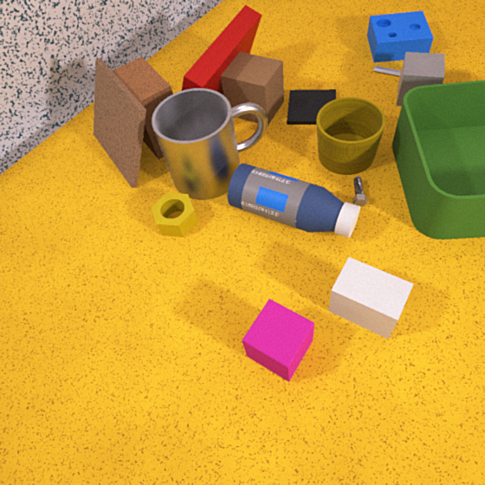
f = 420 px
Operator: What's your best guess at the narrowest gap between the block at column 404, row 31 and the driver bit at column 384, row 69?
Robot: 1.4 cm
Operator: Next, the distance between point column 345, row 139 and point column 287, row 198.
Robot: 13.1 cm
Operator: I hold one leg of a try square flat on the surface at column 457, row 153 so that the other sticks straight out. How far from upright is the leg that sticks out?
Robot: 0 deg
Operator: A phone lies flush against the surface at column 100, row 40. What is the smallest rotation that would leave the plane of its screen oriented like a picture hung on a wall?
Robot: 0 deg
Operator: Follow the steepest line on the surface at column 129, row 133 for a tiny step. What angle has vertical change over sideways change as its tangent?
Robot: 64 deg
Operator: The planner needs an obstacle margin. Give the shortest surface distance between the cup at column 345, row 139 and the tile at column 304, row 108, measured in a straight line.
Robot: 1.7 cm
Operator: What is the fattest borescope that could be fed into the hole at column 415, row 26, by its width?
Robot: 1.3 cm
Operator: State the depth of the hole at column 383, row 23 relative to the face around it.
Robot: 0.6 cm
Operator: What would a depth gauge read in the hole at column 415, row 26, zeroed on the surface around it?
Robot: 0.4 cm
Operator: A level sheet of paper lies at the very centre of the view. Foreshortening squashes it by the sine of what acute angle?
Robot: 57 deg
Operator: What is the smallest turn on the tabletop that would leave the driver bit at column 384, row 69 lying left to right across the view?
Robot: 27 deg
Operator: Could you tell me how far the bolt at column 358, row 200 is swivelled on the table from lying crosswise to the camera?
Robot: 87 deg
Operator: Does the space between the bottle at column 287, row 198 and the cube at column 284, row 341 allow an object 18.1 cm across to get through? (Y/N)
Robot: N
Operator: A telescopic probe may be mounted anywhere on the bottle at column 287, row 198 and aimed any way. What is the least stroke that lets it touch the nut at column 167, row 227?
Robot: 3.4 cm
